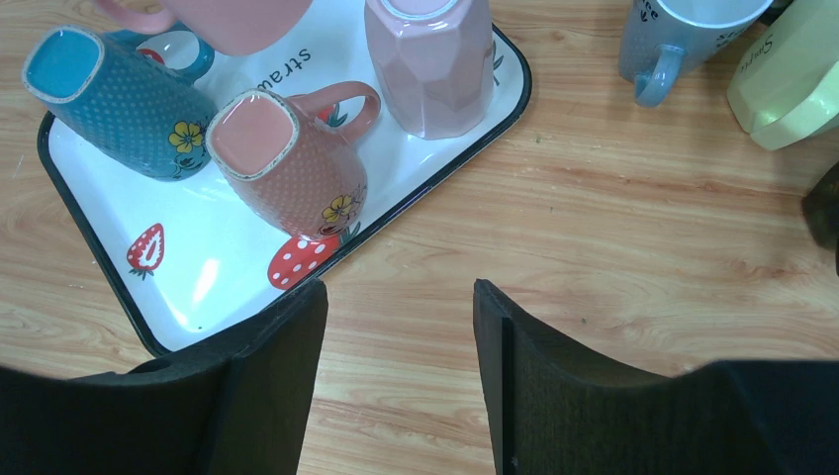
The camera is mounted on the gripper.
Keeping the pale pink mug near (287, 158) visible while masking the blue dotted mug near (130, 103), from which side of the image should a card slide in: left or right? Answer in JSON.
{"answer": "left"}
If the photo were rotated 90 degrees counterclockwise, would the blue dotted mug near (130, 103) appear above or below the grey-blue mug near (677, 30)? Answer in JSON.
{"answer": "below"}
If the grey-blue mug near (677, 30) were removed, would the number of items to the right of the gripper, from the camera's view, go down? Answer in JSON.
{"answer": "yes"}
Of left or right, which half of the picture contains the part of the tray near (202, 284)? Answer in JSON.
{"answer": "left"}
